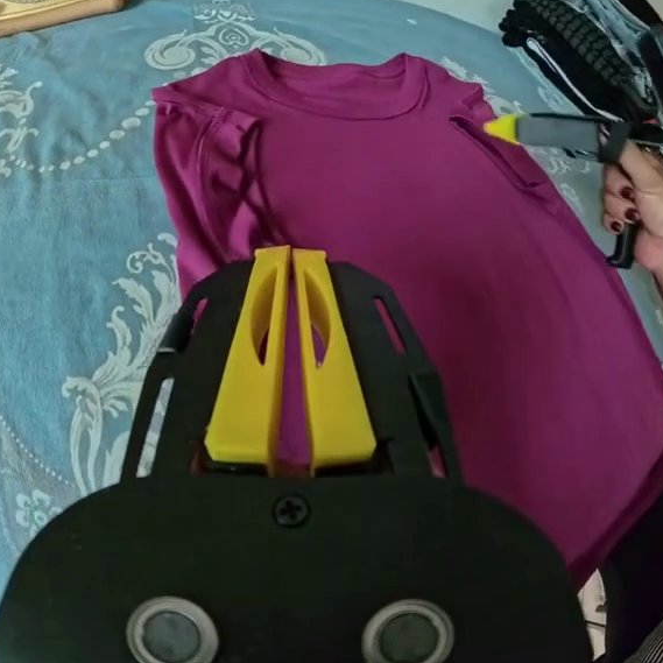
Prompt: Is the camera more than 80 centimetres away from the spot at pixel (486, 224)?
Response: no

Prompt: Is distance camera to the spot at pixel (582, 286) smaller than 20 centimetres?
Response: no

Prompt: Estimate the camera's range to the spot at pixel (22, 316).
Response: 18.7 centimetres

Prompt: Distance of the spot at pixel (129, 166) from the lens?
Response: 24.7 centimetres

Prompt: Estimate the camera's range to the spot at pixel (195, 432).
Response: 6.7 centimetres

Prompt: Range to the spot at pixel (262, 235)?
Response: 25.5 centimetres

Prompt: Now find how far the spot at pixel (129, 166) is from the spot at pixel (22, 316).
Response: 17.2 centimetres

Prompt: From the spot at pixel (231, 19), how far is the spot at pixel (195, 432)?
Response: 61.0 centimetres

